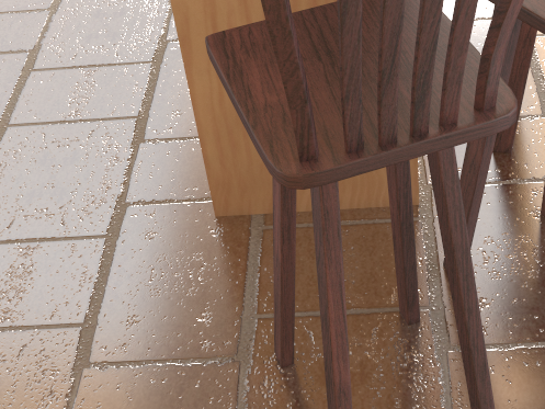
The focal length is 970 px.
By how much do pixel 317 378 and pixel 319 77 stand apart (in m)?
0.86

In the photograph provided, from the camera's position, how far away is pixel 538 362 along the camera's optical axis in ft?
6.92

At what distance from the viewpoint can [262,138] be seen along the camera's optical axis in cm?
141

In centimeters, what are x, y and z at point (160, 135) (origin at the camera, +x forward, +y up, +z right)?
(288, 20, -33)

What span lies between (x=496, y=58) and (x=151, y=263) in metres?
1.35

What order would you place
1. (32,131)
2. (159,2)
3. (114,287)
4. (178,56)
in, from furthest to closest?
1. (159,2)
2. (178,56)
3. (32,131)
4. (114,287)

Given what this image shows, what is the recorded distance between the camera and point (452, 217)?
1583mm

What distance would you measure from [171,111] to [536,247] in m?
1.19

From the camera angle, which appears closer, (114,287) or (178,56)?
(114,287)

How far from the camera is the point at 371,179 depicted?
2.47m

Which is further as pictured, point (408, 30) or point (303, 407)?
point (303, 407)

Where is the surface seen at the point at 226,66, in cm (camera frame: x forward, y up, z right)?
(156, 22, -7)

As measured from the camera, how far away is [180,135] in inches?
113

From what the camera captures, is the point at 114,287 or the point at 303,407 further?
the point at 114,287

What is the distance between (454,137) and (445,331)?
920 mm

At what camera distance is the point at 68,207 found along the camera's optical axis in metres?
2.68

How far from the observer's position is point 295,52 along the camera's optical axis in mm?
1188

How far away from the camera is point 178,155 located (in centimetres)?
280

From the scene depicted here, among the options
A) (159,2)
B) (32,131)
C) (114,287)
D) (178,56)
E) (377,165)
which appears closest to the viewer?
(377,165)

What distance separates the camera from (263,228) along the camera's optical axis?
8.29ft

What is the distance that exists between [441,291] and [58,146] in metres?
1.25

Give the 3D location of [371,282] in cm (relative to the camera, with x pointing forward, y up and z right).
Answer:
(234, -19, 24)

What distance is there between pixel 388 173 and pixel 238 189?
2.33 feet
